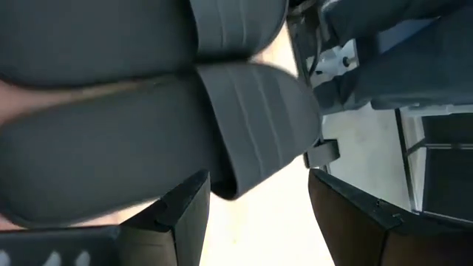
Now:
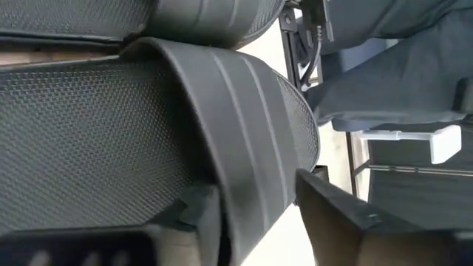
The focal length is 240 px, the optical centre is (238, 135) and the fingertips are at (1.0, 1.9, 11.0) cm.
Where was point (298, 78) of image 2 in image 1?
[307, 73]
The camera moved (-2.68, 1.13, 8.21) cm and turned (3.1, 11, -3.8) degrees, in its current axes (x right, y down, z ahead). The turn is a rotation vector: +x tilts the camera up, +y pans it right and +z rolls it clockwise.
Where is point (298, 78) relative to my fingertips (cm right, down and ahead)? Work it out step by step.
Same point in image 1: (307, 73)
Lens distortion: small
With the camera's turn undone = (307, 73) rotated by (-3.1, -11, 3.8) degrees = (262, 92)
Parallax in x = 262 - 298 = -36 px
Pixels from centre = 262 - 238 = 24 px
Depth = (focal length * move right - pixels from centre * move ahead) / parallax = (240 * (-2.68) - 24 * 8.21) / (-36) = (-643.2 - 197.04) / (-36) = -840.24 / (-36) = 23.3 cm
Right of the camera = (x - centre x) * depth / focal length = (298 - 238) * 23.3 / 240 = 5.8 cm
Down from the camera = (y - centre y) * depth / focal length = (78 - 135) * 23.3 / 240 = -5.5 cm
Offset = (right, down, depth) - fingertips = (5.8, -5.5, 23.3) - (1.0, 1.9, 11.0) = (4.8, -7.4, 12.3) cm
Between the fingers? no
